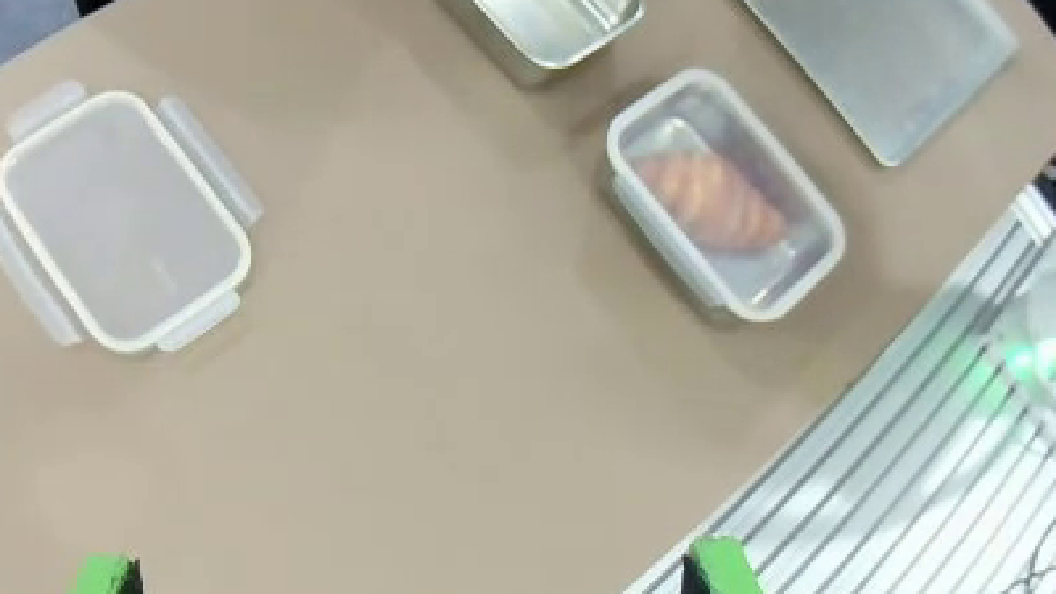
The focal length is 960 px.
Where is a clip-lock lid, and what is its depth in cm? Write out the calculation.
Pixel: (106, 199)
Edge pixels: (48, 277), (196, 171)
Span in pixels = √((196 − 48)² + (277 − 171)²) = 182 px
Real span ≈ 13.2 cm
Distance = focal length × real span ÷ span in pixels = 960 × 13.2 ÷ 182 = 69.6 cm
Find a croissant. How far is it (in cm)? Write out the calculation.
Pixel: (722, 212)
Edge pixels: (669, 154), (759, 250)
Span in pixels = √((759 − 669)² + (250 − 154)²) = 132 px
Real span ≈ 10.7 cm
Distance = focal length × real span ÷ span in pixels = 960 × 10.7 ÷ 132 = 77.8 cm
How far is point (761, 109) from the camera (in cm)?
79.5
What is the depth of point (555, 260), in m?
0.716
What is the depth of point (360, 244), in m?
0.694
